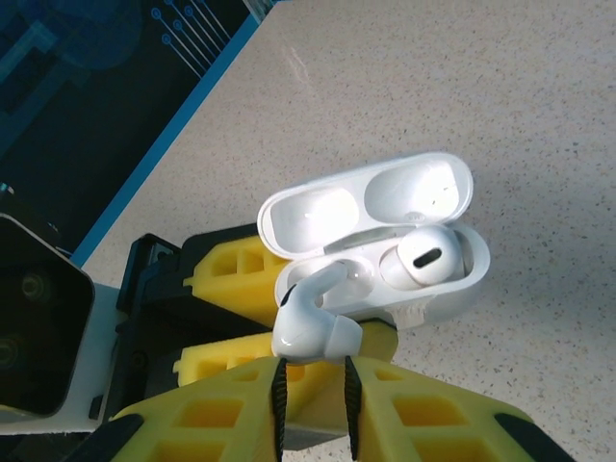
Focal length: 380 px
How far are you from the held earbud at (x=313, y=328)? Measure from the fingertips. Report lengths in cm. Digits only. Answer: 1.1
